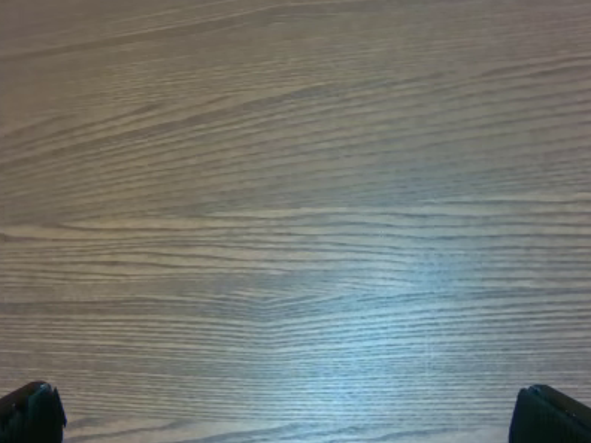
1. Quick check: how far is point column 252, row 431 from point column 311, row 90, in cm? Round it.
Estimated: 29 cm.
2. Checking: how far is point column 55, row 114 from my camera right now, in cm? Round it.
Somewhere near 49 cm.
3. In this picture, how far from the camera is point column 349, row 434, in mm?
Roughly 320 mm from the viewpoint.
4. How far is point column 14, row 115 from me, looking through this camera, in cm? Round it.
Point column 14, row 115 sits about 50 cm away.
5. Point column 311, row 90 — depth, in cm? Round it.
Close to 44 cm.
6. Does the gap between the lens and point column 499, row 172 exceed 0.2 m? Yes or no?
Yes
